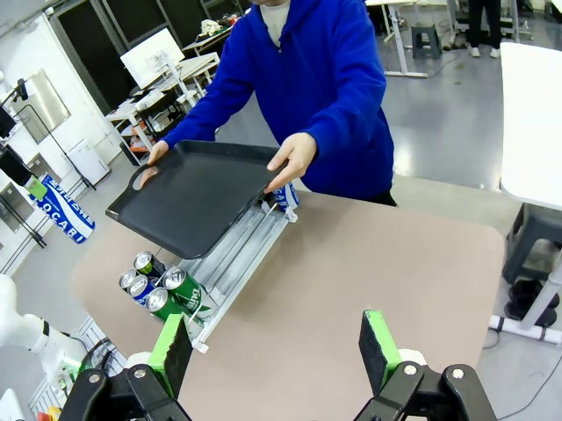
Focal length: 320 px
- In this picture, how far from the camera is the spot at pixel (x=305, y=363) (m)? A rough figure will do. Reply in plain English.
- The spot at pixel (x=305, y=363) appears at a camera distance of 0.52 m.
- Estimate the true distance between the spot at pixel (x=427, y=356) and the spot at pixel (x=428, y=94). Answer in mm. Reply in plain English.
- Measured in 3D, the distance from the spot at pixel (x=427, y=356) to the spot at pixel (x=428, y=94) is 2831 mm.
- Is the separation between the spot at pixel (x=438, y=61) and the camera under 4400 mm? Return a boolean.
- True
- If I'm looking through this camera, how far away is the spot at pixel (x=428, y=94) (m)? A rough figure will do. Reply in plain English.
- The spot at pixel (x=428, y=94) has a depth from the camera of 2.63 m.
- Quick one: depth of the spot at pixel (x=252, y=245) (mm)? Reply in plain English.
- The spot at pixel (x=252, y=245) sits 749 mm from the camera.
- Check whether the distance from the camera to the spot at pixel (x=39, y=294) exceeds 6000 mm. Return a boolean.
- False
